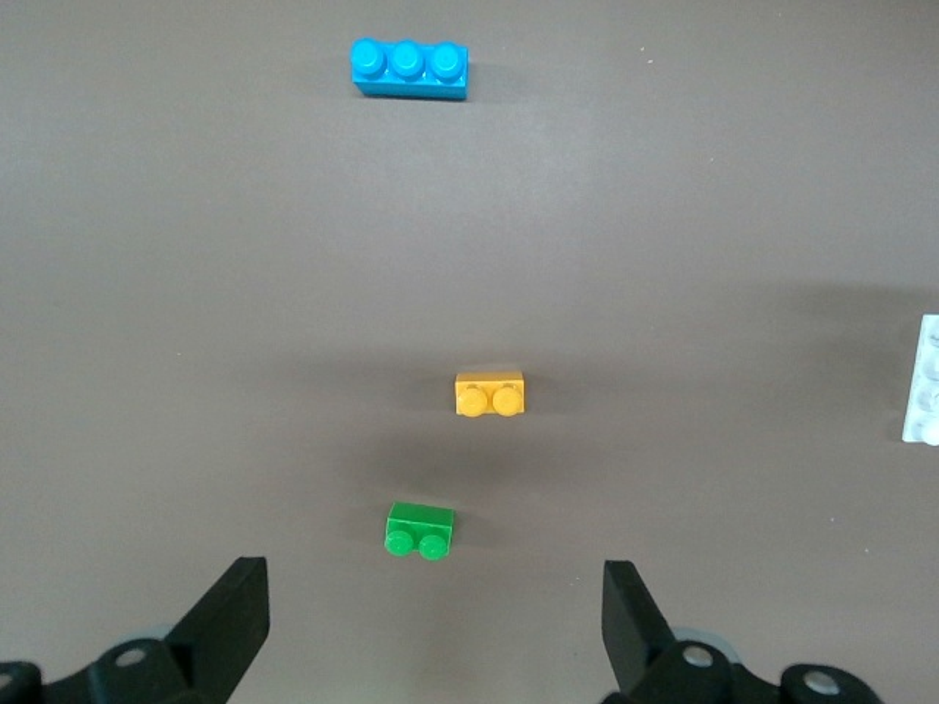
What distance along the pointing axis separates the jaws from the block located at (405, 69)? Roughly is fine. about 32 cm
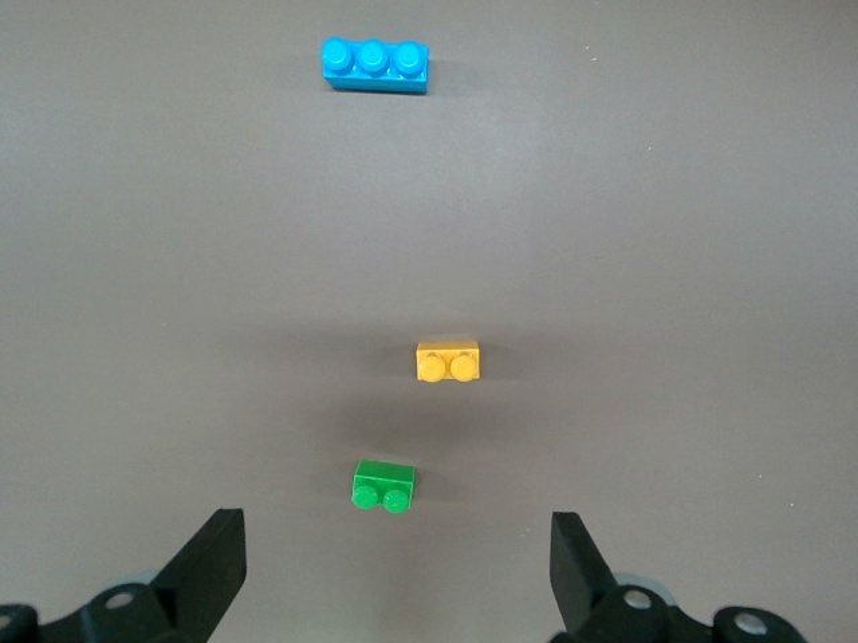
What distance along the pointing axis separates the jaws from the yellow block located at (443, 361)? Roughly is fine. about 35 cm
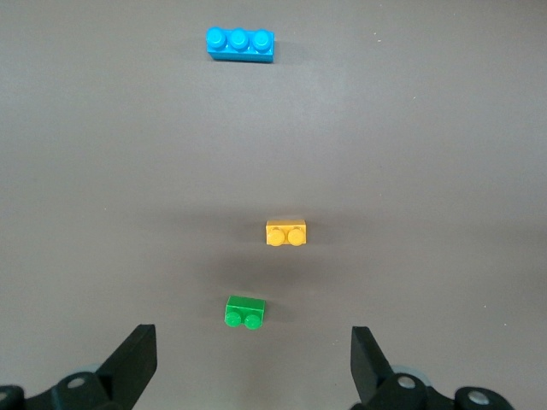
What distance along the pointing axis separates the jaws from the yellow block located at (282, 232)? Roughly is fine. about 35 cm
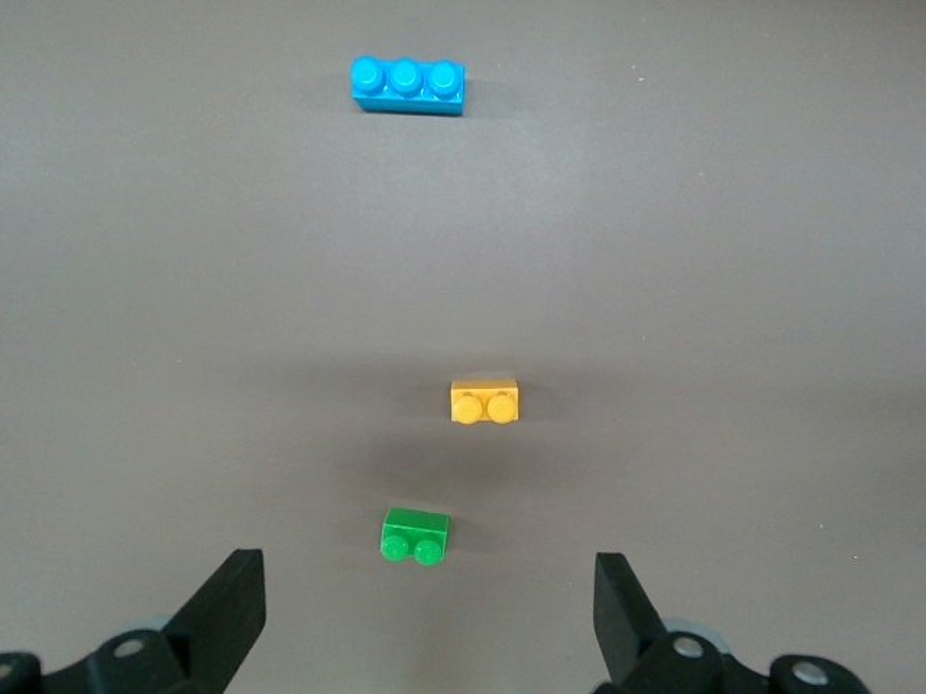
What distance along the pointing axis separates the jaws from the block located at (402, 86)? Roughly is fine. about 33 cm
